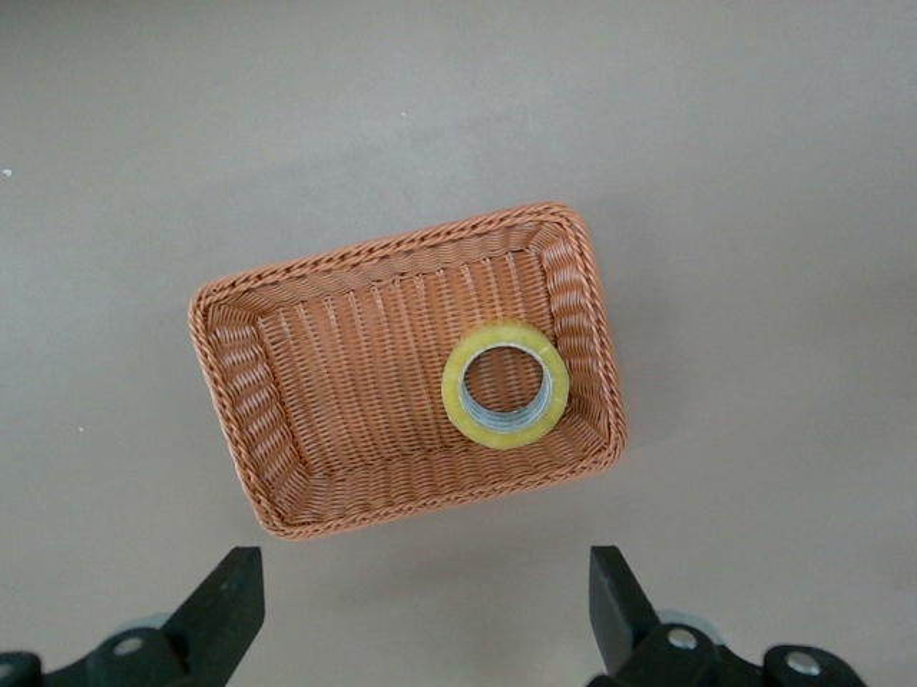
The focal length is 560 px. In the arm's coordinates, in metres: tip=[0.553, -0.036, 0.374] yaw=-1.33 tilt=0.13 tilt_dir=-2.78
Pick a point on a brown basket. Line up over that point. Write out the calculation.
Brown basket: pixel (323, 349)
Where the gripper would land: (445, 329)
Offset right in the picture ≈ -0.117 m
Offset up in the picture ≈ -0.016 m
Picture right, in the arm's axes = (cos(yaw), sin(yaw)) = (cos(-1.33), sin(-1.33)) = (0.238, -0.971)
Picture up, in the arm's axes = (-sin(yaw), cos(yaw)) = (0.971, 0.238)
Move = offset right × picture right + offset up × picture up = -0.117 × (0.238, -0.971) + (-0.016) × (0.971, 0.238) = (-0.043, 0.110) m
Goal = tip + move = (0.553, -0.036) + (-0.043, 0.110) = (0.510, 0.074) m
Length of the move = √((-0.043)² + 0.110²) = 0.118 m
Lined up before moving (within 0.02 m)? 0.118 ≥ 0.02, so no
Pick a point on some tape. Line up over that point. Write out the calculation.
Tape: pixel (489, 428)
Where the gripper would land: (445, 329)
Offset right in the picture ≈ 0.038 m
Offset up in the picture ≈ -0.084 m
Picture right, in the arm's axes = (cos(yaw), sin(yaw)) = (cos(-1.33), sin(-1.33)) = (0.238, -0.971)
Picture up, in the arm's axes = (-sin(yaw), cos(yaw)) = (0.971, 0.238)
Move = offset right × picture right + offset up × picture up = 0.038 × (0.238, -0.971) + (-0.084) × (0.971, 0.238) = (-0.073, -0.057) m
Goal = tip + move = (0.553, -0.036) + (-0.073, -0.057) = (0.480, -0.093) m
Length of the move = √((-0.073)² + (-0.057)²) = 0.093 m
Lined up before moving (within 0.02 m)? 0.093 ≥ 0.02, so no
